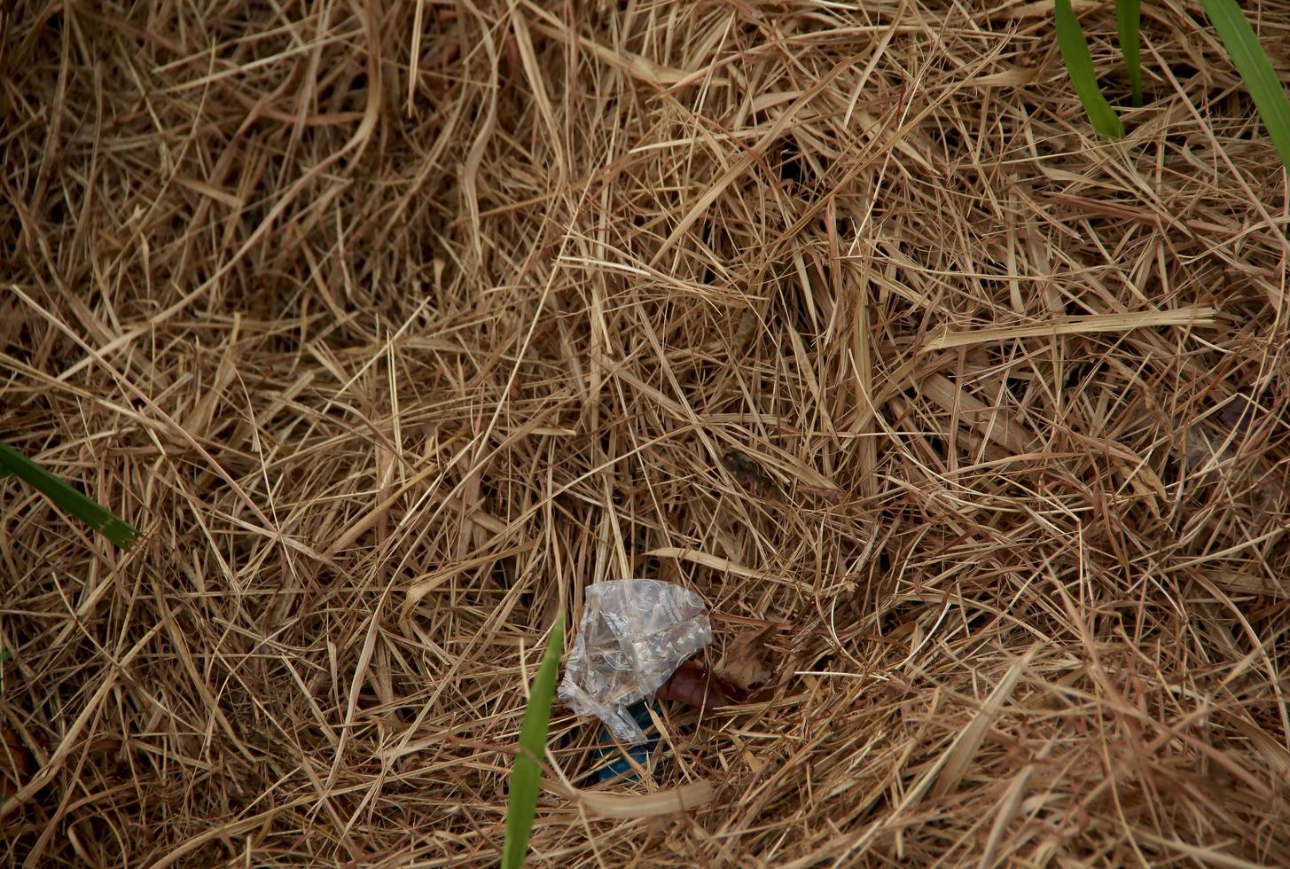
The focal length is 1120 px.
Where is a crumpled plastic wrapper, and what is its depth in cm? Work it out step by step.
Pixel: (631, 647)
Edges: (582, 715), (676, 585)
Size in the image = sqrt((676 - 582)^2 + (715 - 585)^2) = 160 px
Physical size: about 7.6 cm
Distance from the camera = focal length * physical size / size in the image = 1120 * 7.6 / 160 = 53.2 cm
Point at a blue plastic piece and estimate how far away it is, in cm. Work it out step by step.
Pixel: (632, 750)
Edges: (608, 780), (657, 700)
Size in the image = sqrt((657 - 608)^2 + (780 - 700)^2) = 94 px
Physical size: about 4.4 cm
Distance from the camera = focal length * physical size / size in the image = 1120 * 4.4 / 94 = 52.4 cm
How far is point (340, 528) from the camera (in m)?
0.580
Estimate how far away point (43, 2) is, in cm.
67.8
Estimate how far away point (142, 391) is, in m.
0.621
